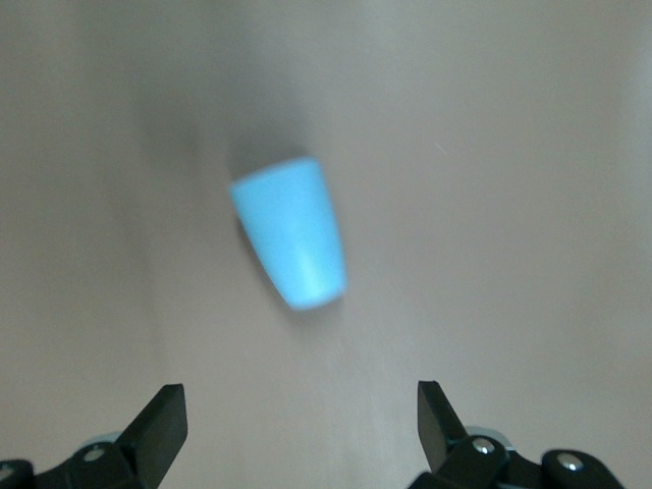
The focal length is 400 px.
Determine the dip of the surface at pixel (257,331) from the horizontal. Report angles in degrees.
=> 0
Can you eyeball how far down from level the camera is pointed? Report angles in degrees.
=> 88
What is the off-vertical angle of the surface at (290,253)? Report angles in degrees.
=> 83
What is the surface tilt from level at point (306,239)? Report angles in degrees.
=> 17
